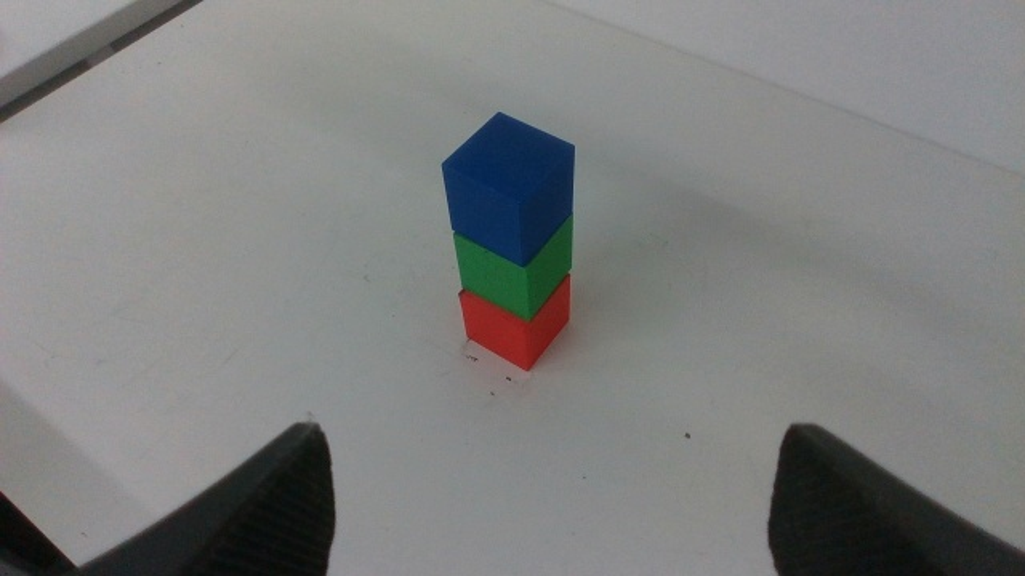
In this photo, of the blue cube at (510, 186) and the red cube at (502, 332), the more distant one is the red cube.
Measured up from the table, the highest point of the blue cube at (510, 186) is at 15.6cm.
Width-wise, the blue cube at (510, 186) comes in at 7.2cm.
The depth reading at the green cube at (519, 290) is 40.8cm.
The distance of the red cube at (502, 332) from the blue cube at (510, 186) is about 12.5cm.
